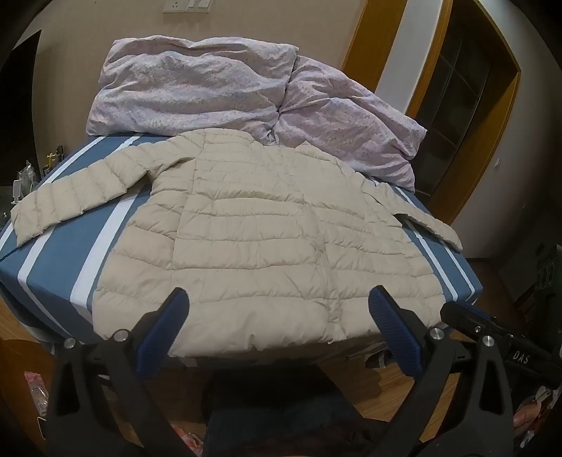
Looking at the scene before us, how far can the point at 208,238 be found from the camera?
0.272 metres

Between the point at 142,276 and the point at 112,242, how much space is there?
0.307ft

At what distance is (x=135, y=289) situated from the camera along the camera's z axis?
0.625ft

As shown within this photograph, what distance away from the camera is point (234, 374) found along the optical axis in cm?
40.8

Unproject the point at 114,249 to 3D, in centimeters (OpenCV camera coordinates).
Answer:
(-20.3, 2.4, 20.8)

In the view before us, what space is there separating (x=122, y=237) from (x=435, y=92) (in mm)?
1693

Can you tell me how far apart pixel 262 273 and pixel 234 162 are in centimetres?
28.2

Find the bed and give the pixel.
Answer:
[53,253]

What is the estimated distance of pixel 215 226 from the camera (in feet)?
0.952

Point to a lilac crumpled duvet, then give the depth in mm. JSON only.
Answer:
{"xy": [225, 88], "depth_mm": 513}

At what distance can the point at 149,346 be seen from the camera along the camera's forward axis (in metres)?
0.063

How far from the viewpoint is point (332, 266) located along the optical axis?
293 millimetres

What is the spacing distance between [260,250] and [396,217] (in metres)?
0.437

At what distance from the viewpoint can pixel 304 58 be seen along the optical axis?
550 mm

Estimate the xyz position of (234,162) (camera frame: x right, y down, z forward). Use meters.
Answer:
(-0.096, -0.143, 0.439)

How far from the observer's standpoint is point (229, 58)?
477 mm

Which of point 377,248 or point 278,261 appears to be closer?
point 278,261

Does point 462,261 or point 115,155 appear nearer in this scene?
point 115,155
